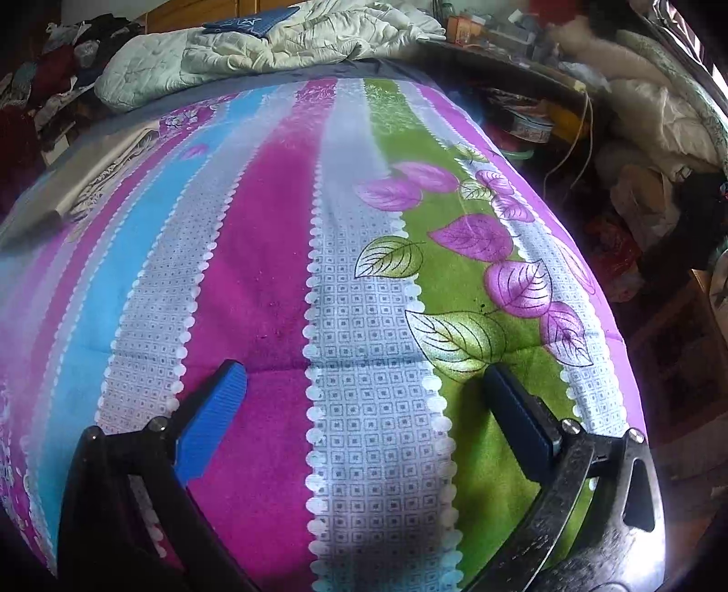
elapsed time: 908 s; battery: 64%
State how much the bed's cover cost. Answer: Can't tell from the photo.
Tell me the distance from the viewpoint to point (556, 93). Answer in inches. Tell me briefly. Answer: Maybe 20.0 inches.
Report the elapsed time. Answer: 908 s
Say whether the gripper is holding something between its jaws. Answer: No, it's empty.
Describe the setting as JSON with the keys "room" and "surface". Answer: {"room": "cluttered bedroom", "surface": "bed with a colourful sheet"}
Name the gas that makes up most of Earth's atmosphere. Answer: Nitrogen
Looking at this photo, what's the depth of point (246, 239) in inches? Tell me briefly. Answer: Approximately 5.4 inches.
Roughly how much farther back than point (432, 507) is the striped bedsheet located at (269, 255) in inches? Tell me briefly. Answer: By about 2.5 inches.
